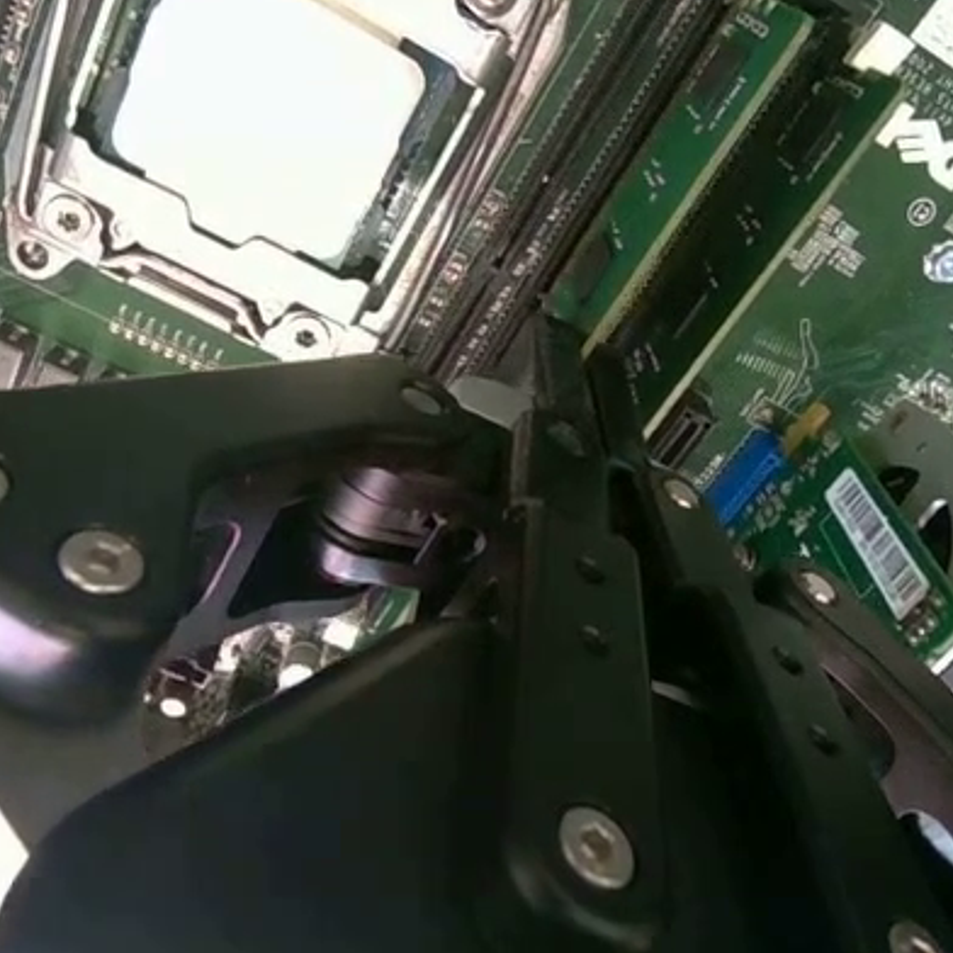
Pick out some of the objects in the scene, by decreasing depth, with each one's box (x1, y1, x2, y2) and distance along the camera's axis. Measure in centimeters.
- green RAM module: [549, 0, 814, 340], 15.3 cm
- green RAM module: [610, 24, 902, 433], 14.9 cm

